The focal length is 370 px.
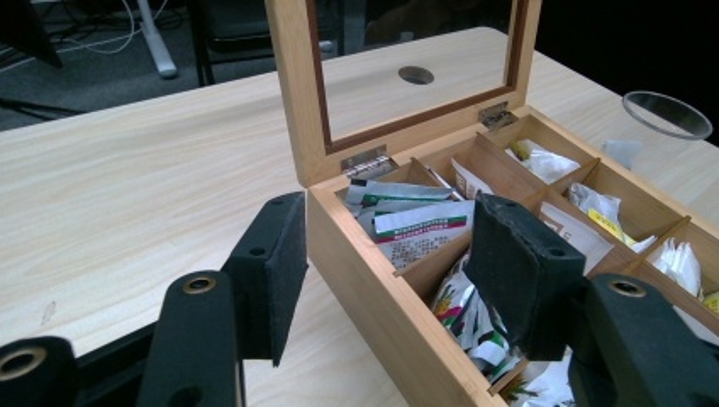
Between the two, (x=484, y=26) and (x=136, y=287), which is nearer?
(x=136, y=287)

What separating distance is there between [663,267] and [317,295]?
0.751 ft

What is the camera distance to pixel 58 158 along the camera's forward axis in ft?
1.074

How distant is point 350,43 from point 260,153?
0.168m

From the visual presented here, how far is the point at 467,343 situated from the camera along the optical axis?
181mm

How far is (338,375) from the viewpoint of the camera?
9.09 inches

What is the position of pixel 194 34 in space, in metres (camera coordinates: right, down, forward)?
(-0.471, -0.481, 1.041)

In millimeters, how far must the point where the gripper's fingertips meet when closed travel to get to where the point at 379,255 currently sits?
94

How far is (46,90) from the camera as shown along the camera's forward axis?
4.557 ft

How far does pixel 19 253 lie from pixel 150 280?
0.098 m

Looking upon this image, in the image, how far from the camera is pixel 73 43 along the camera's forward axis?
162.8 cm

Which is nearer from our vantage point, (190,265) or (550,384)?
(550,384)

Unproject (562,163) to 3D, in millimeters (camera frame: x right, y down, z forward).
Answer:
(157, -31, 283)

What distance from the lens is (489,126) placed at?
1.006 ft

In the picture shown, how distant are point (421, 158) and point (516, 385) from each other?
6.07 inches

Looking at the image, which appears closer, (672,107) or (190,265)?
(190,265)

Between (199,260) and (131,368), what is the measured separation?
8.93 inches

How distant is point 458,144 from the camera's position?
0.285 meters

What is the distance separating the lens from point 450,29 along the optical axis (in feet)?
0.884

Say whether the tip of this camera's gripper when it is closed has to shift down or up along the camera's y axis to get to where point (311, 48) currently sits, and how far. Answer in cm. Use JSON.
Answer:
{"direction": "up", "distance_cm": 9.3}

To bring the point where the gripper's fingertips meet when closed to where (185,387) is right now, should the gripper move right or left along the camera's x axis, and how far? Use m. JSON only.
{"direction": "left", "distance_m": 0.032}

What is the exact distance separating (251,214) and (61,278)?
0.445 ft

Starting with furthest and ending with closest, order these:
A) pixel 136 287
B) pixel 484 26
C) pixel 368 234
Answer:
pixel 484 26 → pixel 136 287 → pixel 368 234

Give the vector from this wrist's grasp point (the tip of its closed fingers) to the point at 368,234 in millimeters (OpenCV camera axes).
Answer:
(-4, 11, 107)

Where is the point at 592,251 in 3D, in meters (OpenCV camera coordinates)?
(0.152, 0.031, 0.239)

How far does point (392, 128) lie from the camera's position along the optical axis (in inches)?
10.29

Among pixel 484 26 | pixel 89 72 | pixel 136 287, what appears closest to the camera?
pixel 136 287
